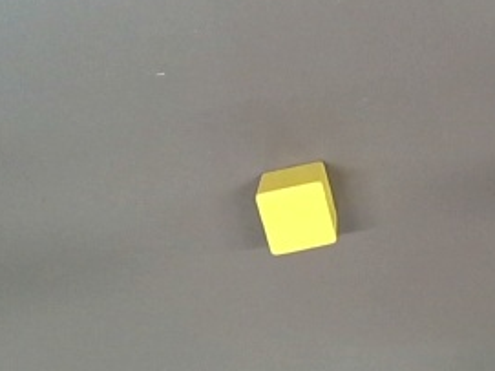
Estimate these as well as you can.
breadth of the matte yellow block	5.4 centimeters
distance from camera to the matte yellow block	50.6 centimeters
